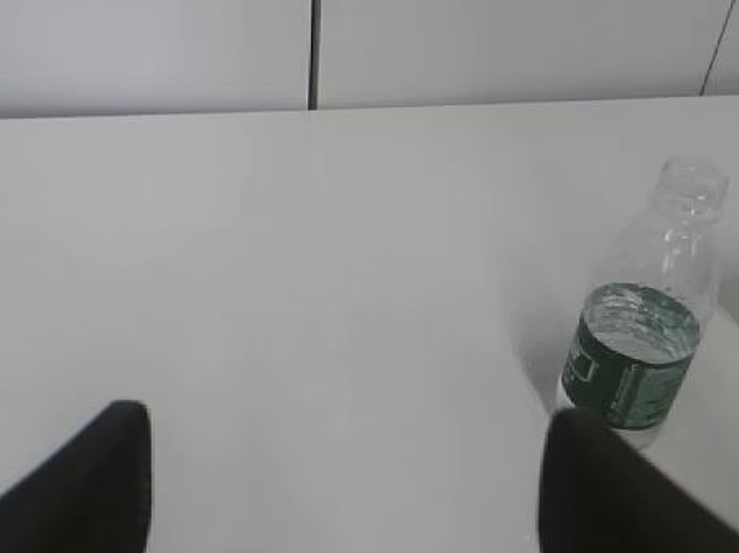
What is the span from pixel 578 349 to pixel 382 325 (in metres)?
0.13

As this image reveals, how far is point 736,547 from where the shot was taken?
87 mm

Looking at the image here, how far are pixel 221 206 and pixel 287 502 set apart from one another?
0.25 m

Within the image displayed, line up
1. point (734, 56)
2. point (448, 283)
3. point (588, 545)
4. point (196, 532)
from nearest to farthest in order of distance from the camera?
point (588, 545) < point (196, 532) < point (448, 283) < point (734, 56)

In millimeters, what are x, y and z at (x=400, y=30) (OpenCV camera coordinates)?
(27, -215, 699)

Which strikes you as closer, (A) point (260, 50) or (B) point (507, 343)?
(B) point (507, 343)

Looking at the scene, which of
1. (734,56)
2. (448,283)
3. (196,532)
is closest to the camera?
(196,532)

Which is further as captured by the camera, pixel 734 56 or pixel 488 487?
pixel 734 56

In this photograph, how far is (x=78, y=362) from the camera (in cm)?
47.4

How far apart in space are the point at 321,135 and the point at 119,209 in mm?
179

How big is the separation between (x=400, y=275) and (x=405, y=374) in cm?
8.6

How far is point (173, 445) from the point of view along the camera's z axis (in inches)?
17.13

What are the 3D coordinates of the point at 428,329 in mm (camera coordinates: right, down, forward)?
(37, 33, 507)

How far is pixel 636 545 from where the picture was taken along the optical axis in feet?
0.30

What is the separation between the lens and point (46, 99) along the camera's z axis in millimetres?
698

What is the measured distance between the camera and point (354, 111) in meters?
0.70

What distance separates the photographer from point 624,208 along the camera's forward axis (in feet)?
1.99

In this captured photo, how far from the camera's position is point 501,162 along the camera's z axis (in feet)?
2.12

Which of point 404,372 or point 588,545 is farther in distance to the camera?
point 404,372

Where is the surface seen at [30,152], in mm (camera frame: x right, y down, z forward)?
(-269, -99, 631)

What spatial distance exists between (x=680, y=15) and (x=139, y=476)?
0.74 metres

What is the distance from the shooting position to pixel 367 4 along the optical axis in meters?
0.68

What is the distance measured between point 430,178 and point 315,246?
0.12m
